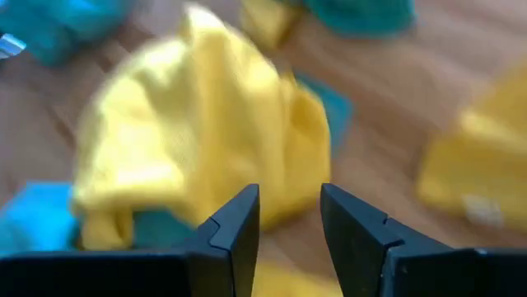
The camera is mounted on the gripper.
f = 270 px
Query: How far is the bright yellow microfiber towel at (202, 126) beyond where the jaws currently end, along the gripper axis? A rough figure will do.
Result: 4 inches
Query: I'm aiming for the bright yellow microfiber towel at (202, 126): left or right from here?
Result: left
